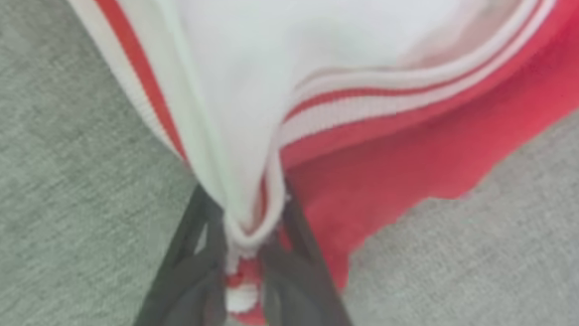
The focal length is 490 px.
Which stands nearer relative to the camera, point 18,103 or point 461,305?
point 18,103

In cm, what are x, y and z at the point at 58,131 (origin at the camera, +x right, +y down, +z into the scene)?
(-4.7, -0.7, 9.7)

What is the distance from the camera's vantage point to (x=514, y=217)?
0.131m

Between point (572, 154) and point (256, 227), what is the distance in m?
0.086

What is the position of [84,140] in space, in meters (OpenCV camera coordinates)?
(-0.042, -0.005, 0.099)

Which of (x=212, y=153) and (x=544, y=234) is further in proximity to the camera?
(x=544, y=234)

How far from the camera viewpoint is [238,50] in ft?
0.297

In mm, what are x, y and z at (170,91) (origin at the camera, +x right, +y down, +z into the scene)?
(-23, -14, 93)

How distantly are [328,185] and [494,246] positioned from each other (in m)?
0.056

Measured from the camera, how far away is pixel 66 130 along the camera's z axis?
9.8 cm

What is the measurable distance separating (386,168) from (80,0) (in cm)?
7.2

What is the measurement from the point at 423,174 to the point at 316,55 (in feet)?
0.130

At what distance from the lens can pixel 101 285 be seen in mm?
111

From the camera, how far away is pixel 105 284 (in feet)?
0.365

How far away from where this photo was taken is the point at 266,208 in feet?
0.306

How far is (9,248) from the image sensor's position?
10.4 centimetres

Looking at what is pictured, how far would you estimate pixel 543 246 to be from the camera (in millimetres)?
137

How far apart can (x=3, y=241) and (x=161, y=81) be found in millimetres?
51

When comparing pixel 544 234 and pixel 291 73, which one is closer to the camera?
pixel 291 73

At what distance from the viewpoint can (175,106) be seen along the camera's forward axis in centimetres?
9.3

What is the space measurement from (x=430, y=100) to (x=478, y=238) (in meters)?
0.048
